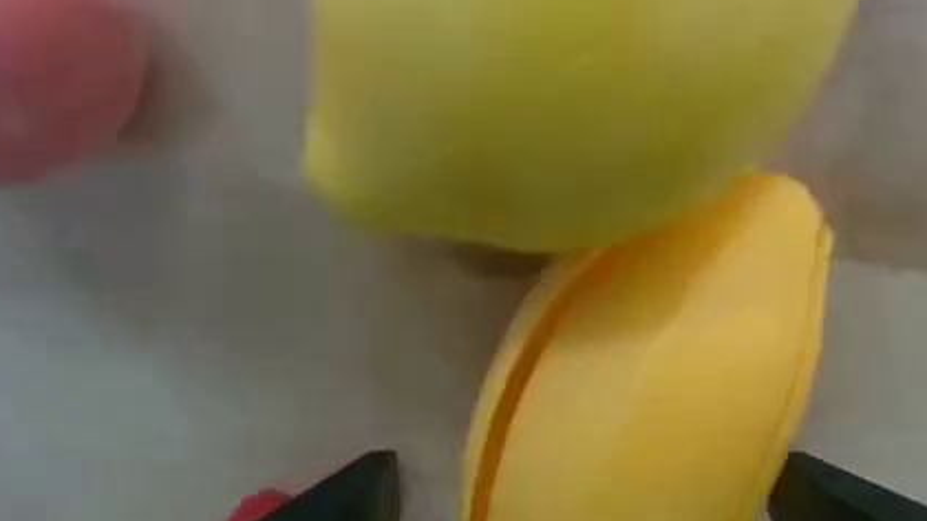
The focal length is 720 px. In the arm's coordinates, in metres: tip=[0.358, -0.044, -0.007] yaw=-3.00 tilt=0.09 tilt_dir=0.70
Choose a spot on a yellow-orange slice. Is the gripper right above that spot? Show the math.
Yellow-orange slice: at (632, 515)
Spot straight below the gripper: (606, 485)
Offset right in the image ≈ 0.002 m
Offset up in the image ≈ 0.015 m (as if seen from straight overhead; perspective puts the point's pixel below the landing spot)
Image right, in the arm's axes = (cos(yaw), sin(yaw)) = (cos(-3.00), sin(-3.00)) = (-0.990, -0.141)
Image up, in the arm's axes = (-sin(yaw), cos(yaw)) = (0.141, -0.990)
Move = offset right × image right + offset up × image up = 0.002 × (-0.990, -0.141) + 0.015 × (0.141, -0.990) = (0.000, -0.015) m
Target = tip + move = (0.358, -0.044) + (0.000, -0.015) = (0.358, -0.059) m
Length of the move = √(0.000² + (-0.015)²) = 0.015 m
Lined up (within 0.02 m)? 0.015 < 0.02, so yes
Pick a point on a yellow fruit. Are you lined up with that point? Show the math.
Yellow fruit: at (563, 98)
Spot straight below the gripper: (606, 485)
Offset right in the image ≈ -0.006 m
Offset up in the image ≈ 0.057 m
Image right, in the arm's axes = (cos(yaw), sin(yaw)) = (cos(-3.00), sin(-3.00)) = (-0.990, -0.141)
Image up, in the arm's axes = (-sin(yaw), cos(yaw)) = (0.141, -0.990)
Move = offset right × image right + offset up × image up = -0.006 × (-0.990, -0.141) + 0.057 × (0.141, -0.990) = (0.014, -0.056) m
Target = tip + move = (0.358, -0.044) + (0.014, -0.056) = (0.372, -0.100) m
Length of the move = √(0.014² + (-0.056)²) = 0.058 m
Lined up (within 0.02 m)? 0.058 ≥ 0.02, so no
